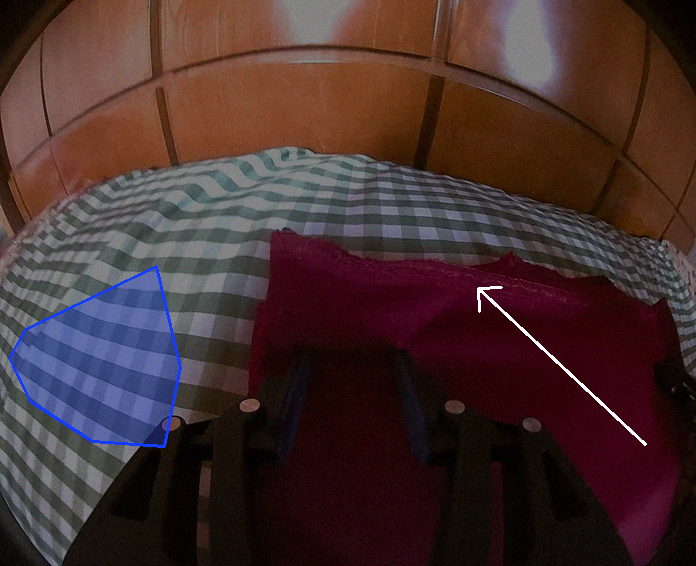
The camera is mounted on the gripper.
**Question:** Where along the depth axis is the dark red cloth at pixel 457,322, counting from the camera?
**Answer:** 13.3 cm

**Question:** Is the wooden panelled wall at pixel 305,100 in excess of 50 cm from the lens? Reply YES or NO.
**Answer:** NO

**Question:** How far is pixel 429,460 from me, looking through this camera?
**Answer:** 6.2 cm

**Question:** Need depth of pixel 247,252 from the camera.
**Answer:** 17.4 cm

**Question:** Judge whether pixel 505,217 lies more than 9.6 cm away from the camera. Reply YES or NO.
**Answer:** YES

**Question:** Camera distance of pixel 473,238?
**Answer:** 19.8 cm

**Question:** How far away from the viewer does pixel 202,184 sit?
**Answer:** 21.4 cm

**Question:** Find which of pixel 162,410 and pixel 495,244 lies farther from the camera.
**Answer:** pixel 495,244

